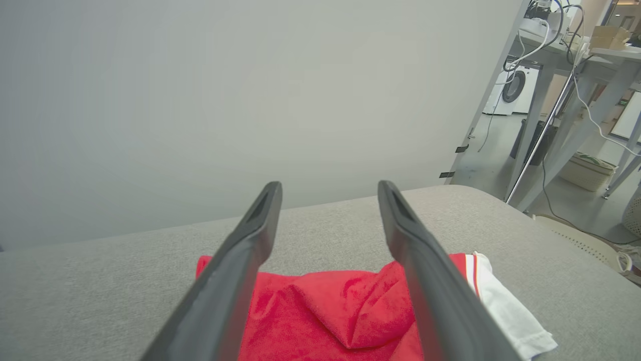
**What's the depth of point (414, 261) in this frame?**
7.2 cm

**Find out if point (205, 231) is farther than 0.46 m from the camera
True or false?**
False

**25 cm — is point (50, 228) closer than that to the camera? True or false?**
False

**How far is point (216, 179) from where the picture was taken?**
54.4 cm

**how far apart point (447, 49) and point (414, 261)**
65.3 cm

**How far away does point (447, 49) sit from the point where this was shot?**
57.1 cm

